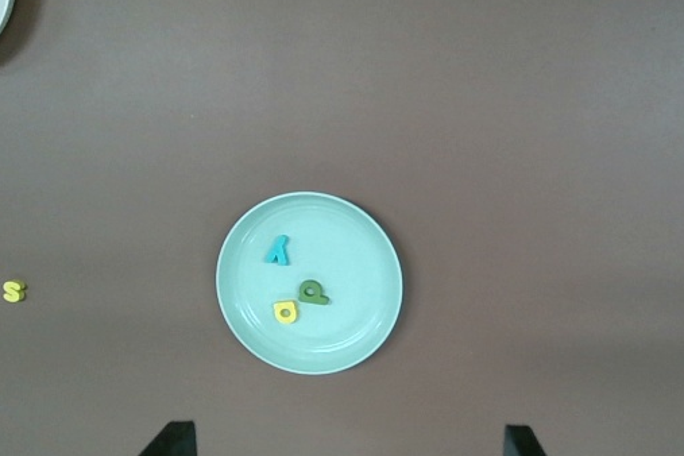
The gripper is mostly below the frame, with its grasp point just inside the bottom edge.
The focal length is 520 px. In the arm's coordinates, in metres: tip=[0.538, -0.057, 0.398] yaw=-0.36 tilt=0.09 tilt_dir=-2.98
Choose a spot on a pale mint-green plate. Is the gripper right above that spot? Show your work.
Pale mint-green plate: pixel (336, 247)
Going straight down, the gripper lands at: (405, 241)
Gap right in the image ~ -0.073 m
Gap up in the image ~ -0.006 m
Image right, in the arm's axes = (cos(yaw), sin(yaw)) = (cos(-0.36), sin(-0.36)) = (0.936, -0.352)
Image up, in the arm's axes = (-sin(yaw), cos(yaw)) = (0.352, 0.936)
Move = gap right * image right + gap up * image up = -0.073 * (0.936, -0.352) + (-0.006) * (0.352, 0.936) = (-0.070, 0.020) m
Target = tip + move = (0.538, -0.057) + (-0.070, 0.020) = (0.468, -0.037) m
Length of the move = sqrt((-0.070)**2 + 0.020**2) = 0.073 m
Lined up (within 0.02 m)? 0.073 >= 0.02, so no
